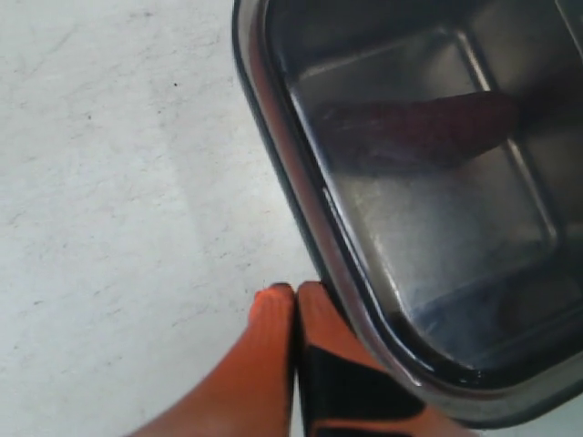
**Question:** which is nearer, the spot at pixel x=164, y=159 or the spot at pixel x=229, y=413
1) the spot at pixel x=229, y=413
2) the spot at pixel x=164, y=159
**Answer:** 1) the spot at pixel x=229, y=413

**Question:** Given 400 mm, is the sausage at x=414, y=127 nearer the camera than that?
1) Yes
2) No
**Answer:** 1) Yes

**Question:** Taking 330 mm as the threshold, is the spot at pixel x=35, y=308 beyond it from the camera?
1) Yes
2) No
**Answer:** 2) No

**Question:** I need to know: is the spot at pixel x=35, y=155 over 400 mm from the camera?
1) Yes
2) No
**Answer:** 2) No

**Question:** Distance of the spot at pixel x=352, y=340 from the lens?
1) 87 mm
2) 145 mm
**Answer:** 1) 87 mm

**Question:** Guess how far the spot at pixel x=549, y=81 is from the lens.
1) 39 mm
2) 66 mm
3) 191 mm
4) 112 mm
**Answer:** 3) 191 mm

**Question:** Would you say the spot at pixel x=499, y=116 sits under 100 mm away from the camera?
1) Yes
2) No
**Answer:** 2) No

